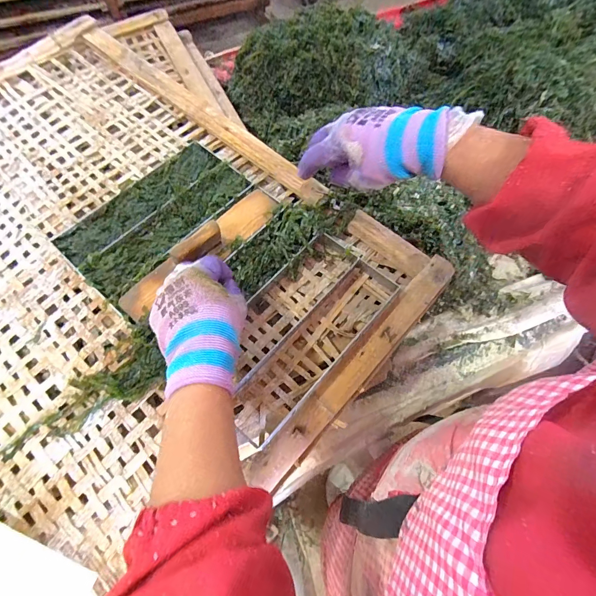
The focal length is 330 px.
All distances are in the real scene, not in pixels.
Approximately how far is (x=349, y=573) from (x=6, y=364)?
1.483 ft

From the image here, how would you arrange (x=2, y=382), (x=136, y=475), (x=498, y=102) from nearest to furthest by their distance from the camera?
(x=136, y=475), (x=2, y=382), (x=498, y=102)

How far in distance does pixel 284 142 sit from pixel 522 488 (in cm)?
60.1

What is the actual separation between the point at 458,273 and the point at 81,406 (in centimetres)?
55.5

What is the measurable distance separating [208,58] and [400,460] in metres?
0.923

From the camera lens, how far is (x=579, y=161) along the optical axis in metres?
0.250

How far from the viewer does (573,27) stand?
29.16 inches

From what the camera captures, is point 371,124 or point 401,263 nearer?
point 371,124

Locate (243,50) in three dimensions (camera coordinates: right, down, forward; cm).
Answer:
(-10.8, -49.4, 70.9)

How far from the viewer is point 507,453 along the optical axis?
0.541 ft

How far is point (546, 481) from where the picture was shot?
140mm

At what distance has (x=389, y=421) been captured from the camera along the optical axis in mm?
447

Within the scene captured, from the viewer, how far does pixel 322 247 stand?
1.434ft

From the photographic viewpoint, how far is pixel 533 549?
0.416 feet

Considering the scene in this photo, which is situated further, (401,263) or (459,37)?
(459,37)

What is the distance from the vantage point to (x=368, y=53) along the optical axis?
0.678 metres

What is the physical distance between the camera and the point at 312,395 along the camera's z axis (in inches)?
13.96

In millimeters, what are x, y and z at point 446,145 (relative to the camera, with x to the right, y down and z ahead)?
(121, -122, 277)

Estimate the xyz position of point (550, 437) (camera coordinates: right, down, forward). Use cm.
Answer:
(12.0, 6.6, 15.3)

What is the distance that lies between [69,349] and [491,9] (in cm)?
106.9

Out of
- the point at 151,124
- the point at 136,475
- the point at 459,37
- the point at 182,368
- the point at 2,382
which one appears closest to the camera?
the point at 182,368

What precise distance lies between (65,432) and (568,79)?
89.0cm

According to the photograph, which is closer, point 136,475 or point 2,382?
point 136,475
